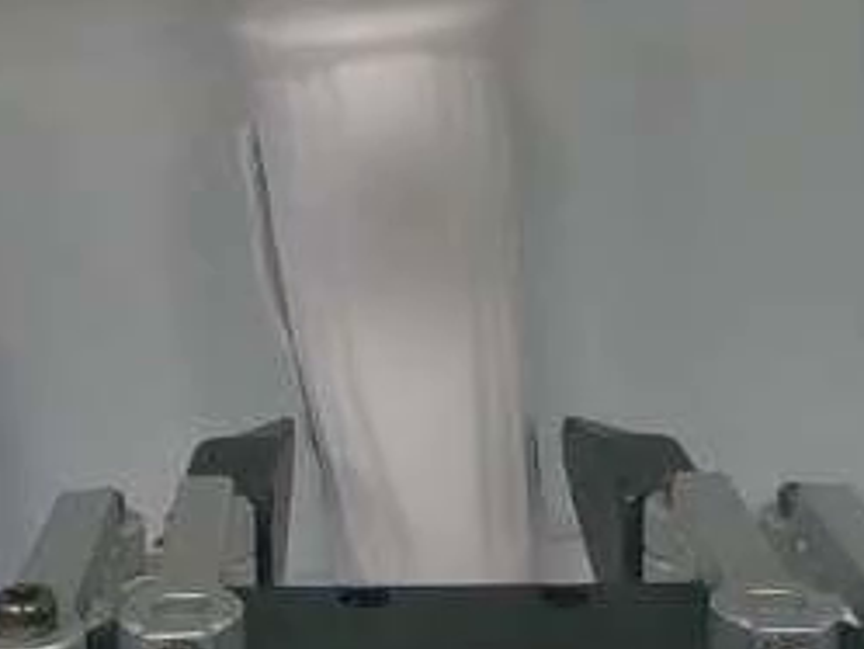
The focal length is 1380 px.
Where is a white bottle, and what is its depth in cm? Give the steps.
Position in the image: (369, 22)
Endpoints: (254, 179), (506, 163)
Size in pixels = √((506 − 254)² + (179 − 163)²) = 253 px
Actual size ≈ 3.6 cm
Depth = focal length × actual size ÷ size in pixels = 1380 × 3.6 ÷ 253 = 19.6 cm
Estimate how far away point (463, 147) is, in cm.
18.8
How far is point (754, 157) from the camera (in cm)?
24.7
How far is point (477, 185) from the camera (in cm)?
19.1
